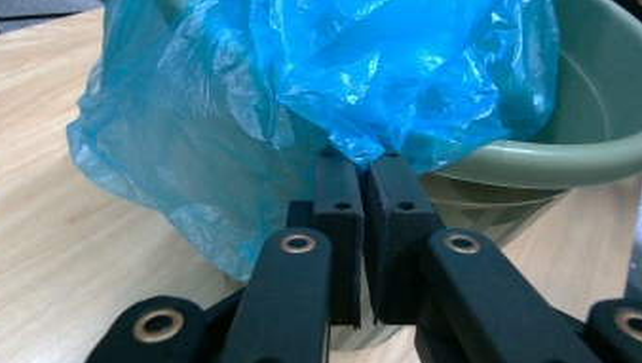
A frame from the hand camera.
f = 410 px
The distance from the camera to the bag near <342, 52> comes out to five inches.
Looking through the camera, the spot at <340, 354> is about ten inches away.
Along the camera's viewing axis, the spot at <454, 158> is four inches out.
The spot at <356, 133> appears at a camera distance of four inches.
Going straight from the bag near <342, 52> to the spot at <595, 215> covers fifteen inches.
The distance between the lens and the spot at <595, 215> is fifteen inches.
